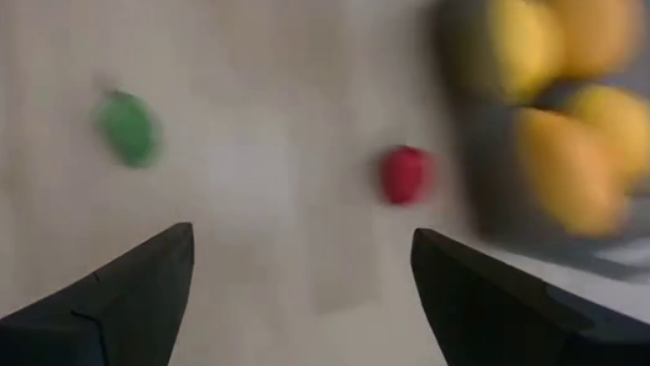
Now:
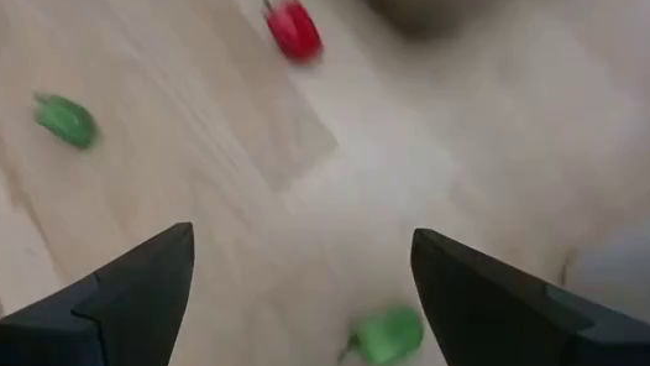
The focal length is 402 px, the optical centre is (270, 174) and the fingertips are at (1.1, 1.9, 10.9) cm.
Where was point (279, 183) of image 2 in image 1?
[322, 304]
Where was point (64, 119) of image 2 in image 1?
[125, 116]
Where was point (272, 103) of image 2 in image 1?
[347, 228]
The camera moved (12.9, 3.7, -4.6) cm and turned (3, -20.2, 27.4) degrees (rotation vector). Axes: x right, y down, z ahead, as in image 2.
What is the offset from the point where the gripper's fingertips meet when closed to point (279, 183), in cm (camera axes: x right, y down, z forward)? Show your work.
In image 1: (322, 304)
Lens distortion: small
With the camera's turn undone = (322, 304) rotated by (-3, 20.2, -27.4) degrees = (549, 266)
Parallax in x = 549 - 279 = 270 px
Pixels from centre = 549 - 270 = 279 px
Depth = (focal length * move right - pixels from centre * move ahead) / parallax = (402 * 12.9 - 279 * (-4.6)) / 270 = (5185.8 - (-1283.4)) / 270 = 6469.2 / 270 = 24.0 cm
Right of the camera = (x - centre x) * depth / focal length = (279 - 270) * 24.0 / 402 = 0.5 cm
Down from the camera = (y - centre y) * depth / focal length = (183 - 174) * 24.0 / 402 = 0.5 cm
From the fingertips = (right, down, depth) - fingertips = (0.5, 0.5, 24.0) - (1.1, 1.9, 10.9) = (-0.6, -1.4, 13.1) cm
Is that point where the fingertips would close? no
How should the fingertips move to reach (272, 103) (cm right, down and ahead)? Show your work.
In image 1: (347, 228)
Lens distortion: small
With the camera's turn undone = (347, 228) rotated by (-3, 20.2, -27.4) degrees = (533, 173)
Parallax in x = 533 - 272 = 261 px
Pixels from centre = 533 - 270 = 263 px
Depth = (focal length * move right - pixels from centre * move ahead) / parallax = (402 * 12.9 - 263 * (-4.6)) / 261 = (5185.8 - (-1209.8)) / 261 = 6395.6 / 261 = 24.5 cm
Right of the camera = (x - centre x) * depth / focal length = (272 - 270) * 24.5 / 402 = 0.1 cm
Down from the camera = (y - centre y) * depth / focal length = (103 - 174) * 24.5 / 402 = -4.3 cm
From the fingertips = (right, down, depth) - fingertips = (0.1, -4.3, 24.5) - (1.1, 1.9, 10.9) = (-1.0, -6.2, 13.6) cm
Is that point where the fingertips would close? no
